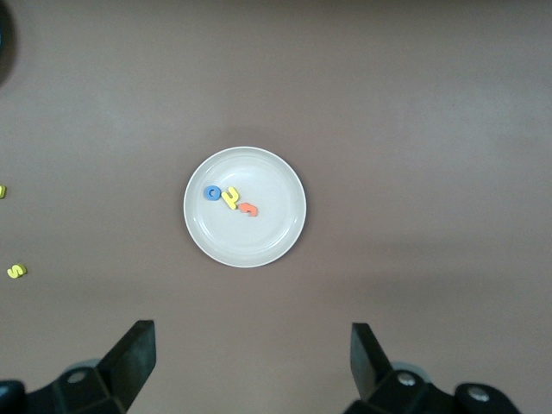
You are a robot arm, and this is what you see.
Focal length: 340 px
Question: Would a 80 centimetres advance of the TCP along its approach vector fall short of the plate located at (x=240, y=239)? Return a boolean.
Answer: False

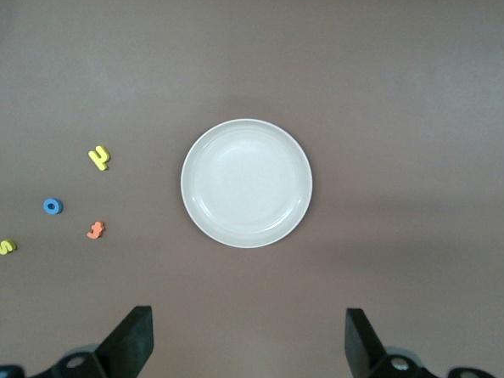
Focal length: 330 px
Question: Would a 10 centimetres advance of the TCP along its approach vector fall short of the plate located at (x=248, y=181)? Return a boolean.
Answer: True

